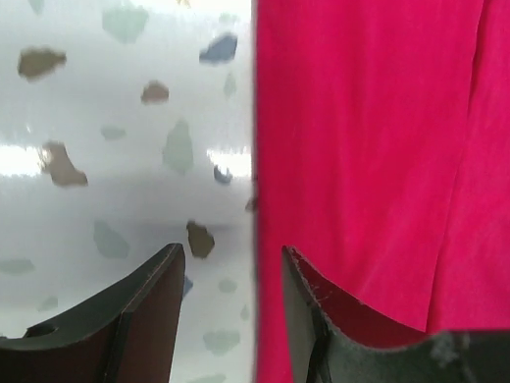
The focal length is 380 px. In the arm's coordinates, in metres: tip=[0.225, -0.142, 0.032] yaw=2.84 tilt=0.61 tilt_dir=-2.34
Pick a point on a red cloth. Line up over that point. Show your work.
Red cloth: pixel (408, 65)
Going straight down, the gripper lands at: (217, 229)
Offset right in the picture ≈ 0.086 m
Offset up in the picture ≈ 0.070 m
Picture right, in the arm's axes = (cos(yaw), sin(yaw)) = (cos(2.84), sin(2.84)) = (-0.955, 0.297)
Picture up, in the arm's axes = (-sin(yaw), cos(yaw)) = (-0.297, -0.955)
Move = offset right × picture right + offset up × picture up = 0.086 × (-0.955, 0.297) + 0.070 × (-0.297, -0.955) = (-0.103, -0.041) m
Goal = tip + move = (0.225, -0.142) + (-0.103, -0.041) = (0.122, -0.183) m
Distance to move = √((-0.103)² + (-0.041)²) = 0.111 m
Lined up before moving (within 0.02 m)? 0.111 ≥ 0.02, so no
